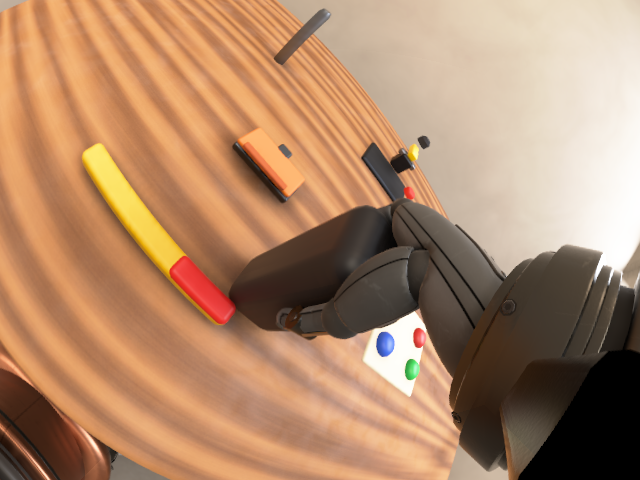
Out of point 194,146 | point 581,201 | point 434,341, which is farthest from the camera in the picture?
point 581,201

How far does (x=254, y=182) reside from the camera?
9.59 inches

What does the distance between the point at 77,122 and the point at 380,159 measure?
0.481m

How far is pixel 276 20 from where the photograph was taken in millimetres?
404

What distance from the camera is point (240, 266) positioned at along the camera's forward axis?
207mm

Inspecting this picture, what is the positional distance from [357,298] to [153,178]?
19.1cm

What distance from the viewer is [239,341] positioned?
0.184m

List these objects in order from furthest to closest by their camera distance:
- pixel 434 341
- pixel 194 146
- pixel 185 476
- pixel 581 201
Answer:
pixel 581 201 > pixel 194 146 > pixel 185 476 > pixel 434 341

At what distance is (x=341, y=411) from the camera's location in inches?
8.93

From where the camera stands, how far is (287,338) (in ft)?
0.708

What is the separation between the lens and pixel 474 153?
0.928 metres

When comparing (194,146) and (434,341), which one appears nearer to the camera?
(434,341)

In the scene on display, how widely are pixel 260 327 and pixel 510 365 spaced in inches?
7.20

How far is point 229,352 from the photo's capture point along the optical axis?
0.174m

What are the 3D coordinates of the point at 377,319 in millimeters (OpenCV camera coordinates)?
(21, 28, 83)

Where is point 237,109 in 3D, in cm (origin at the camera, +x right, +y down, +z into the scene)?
(-10.0, -15.8, 25.4)

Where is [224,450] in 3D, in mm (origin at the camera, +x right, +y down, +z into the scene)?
(-78, 172, 136)

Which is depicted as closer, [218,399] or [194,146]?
[218,399]

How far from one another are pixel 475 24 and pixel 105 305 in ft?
4.130

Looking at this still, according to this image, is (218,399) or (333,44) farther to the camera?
(333,44)

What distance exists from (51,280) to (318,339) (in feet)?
0.812

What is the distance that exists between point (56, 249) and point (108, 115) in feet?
0.424

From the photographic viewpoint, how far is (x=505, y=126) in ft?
2.538
